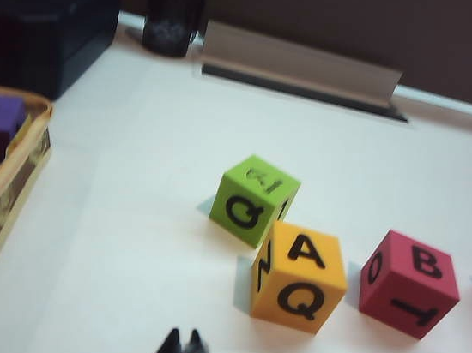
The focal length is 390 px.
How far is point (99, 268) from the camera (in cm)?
27.4
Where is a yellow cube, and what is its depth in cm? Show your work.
Position in the image: (299, 279)
Edges: (285, 325), (312, 231)
Size in pixels = √((312 − 285)² + (325 − 231)²) = 98 px
Physical size ≈ 6.9 cm
Distance from the camera = focal length × physical size ÷ size in pixels = 390 × 6.9 ÷ 98 = 27.5 cm
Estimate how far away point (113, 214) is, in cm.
32.0
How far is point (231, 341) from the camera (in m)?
0.257
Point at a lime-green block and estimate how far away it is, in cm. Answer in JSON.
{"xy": [255, 195], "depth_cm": 30.9}
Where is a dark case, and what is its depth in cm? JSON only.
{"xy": [34, 35], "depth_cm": 37.2}
